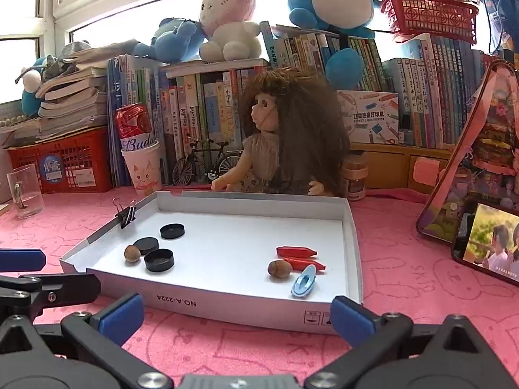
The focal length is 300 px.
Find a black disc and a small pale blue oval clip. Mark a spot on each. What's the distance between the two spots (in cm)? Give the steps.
Black disc: at (174, 231), depth ~ 38.9 cm
Small pale blue oval clip: at (303, 284), depth ~ 27.3 cm
Difference across the image ~ 15.6 cm
Depth difference = 38.9 - 27.3 = 11.6 cm
Straight-line distance = sqrt(difference across the image**2 + depth difference**2) = sqrt(15.6**2 + 11.6**2) = 19.4 cm
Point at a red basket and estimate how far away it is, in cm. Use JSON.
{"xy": [411, 15], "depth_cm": 39.3}
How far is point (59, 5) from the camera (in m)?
0.650
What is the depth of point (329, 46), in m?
0.487
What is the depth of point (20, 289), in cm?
11.5
